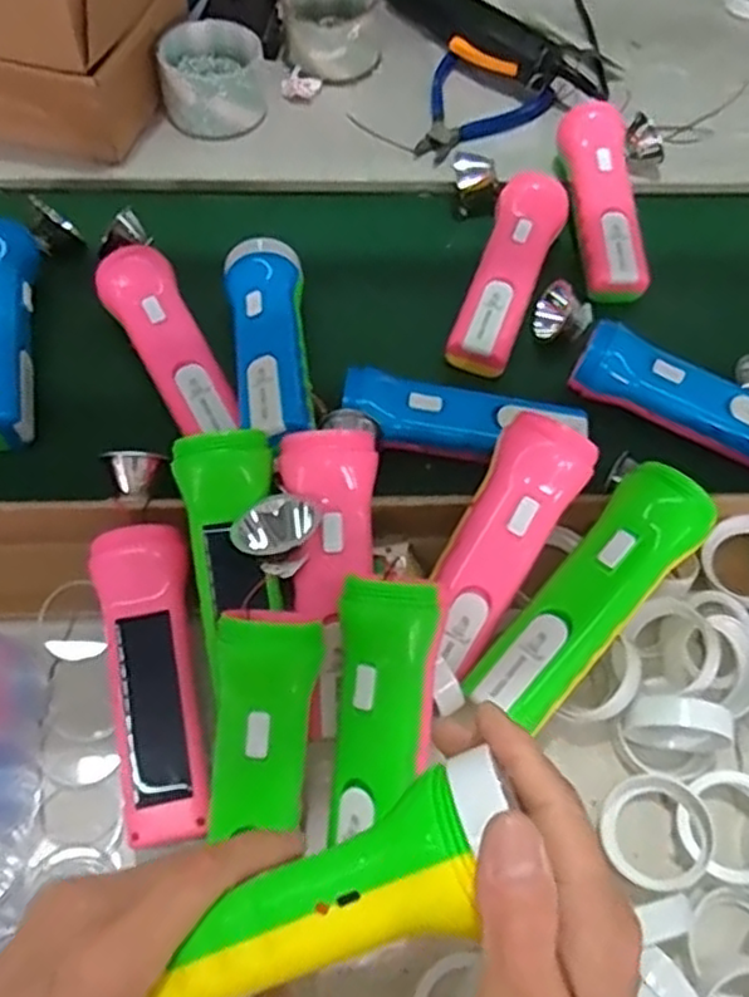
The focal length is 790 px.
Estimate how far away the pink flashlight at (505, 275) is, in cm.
57.3
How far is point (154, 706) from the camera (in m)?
0.388
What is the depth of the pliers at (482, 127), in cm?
66.8
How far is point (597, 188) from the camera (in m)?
0.583
